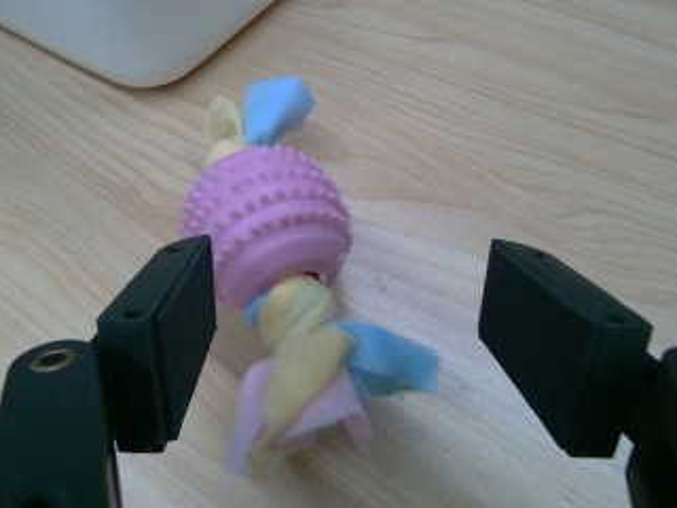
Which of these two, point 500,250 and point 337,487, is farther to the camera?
point 337,487

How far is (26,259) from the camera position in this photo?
0.184 meters

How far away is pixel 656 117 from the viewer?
22.9 centimetres

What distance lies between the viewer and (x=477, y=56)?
25.0 cm

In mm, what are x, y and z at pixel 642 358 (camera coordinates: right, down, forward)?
(46, 16, 72)

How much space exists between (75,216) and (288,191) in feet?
0.383

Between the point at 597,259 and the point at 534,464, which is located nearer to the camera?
the point at 534,464

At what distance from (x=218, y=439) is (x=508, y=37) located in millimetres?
249

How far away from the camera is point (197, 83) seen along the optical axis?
0.237m

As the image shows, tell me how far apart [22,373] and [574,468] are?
158 millimetres

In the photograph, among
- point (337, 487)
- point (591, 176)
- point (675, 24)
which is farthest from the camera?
point (675, 24)

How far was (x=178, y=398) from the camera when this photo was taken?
0.252 feet

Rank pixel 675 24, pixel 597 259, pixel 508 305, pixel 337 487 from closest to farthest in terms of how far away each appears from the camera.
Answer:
pixel 508 305
pixel 337 487
pixel 597 259
pixel 675 24

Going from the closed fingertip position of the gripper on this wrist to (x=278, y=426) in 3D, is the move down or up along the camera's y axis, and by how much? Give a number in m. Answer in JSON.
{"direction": "down", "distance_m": 0.037}

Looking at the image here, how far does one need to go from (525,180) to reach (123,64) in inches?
7.58

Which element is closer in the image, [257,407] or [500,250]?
[500,250]

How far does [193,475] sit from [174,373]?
3.58 inches

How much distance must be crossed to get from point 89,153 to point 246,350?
0.128 metres

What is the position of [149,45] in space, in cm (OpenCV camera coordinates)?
(-8.7, -9.5, 20.4)

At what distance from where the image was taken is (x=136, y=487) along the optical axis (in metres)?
0.144

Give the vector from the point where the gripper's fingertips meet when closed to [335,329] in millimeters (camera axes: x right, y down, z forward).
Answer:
(-3, 15, 16)

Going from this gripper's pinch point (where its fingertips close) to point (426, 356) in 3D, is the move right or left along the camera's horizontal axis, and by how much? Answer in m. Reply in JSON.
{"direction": "right", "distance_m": 0.023}

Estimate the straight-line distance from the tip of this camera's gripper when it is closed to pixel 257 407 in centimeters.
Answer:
4.2

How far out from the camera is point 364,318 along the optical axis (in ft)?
0.573

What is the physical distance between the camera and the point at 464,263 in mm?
187

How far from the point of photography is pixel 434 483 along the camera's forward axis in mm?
148

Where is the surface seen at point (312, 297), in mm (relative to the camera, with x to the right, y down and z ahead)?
(-8, 13, 138)
